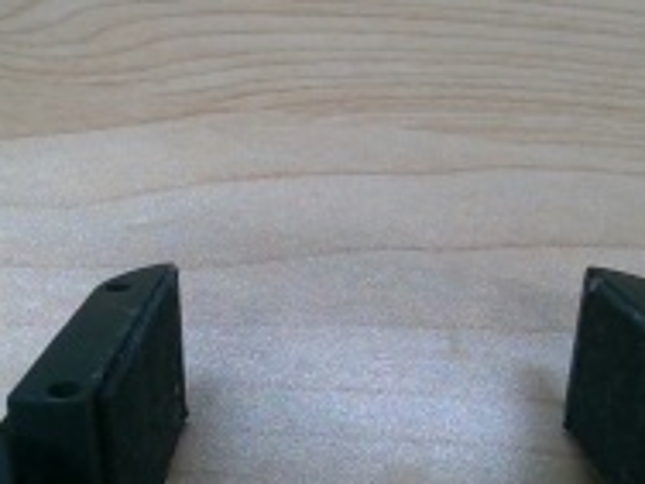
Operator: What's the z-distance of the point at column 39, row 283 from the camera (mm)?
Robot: Approximately 117 mm.
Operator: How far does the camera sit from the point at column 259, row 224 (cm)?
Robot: 12.4 cm or so.
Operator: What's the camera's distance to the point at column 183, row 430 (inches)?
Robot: Looks like 4.1 in.
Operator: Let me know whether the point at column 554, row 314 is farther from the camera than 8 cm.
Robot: Yes
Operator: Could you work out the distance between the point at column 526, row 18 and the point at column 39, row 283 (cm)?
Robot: About 10.5 cm apart.
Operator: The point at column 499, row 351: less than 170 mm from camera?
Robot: Yes
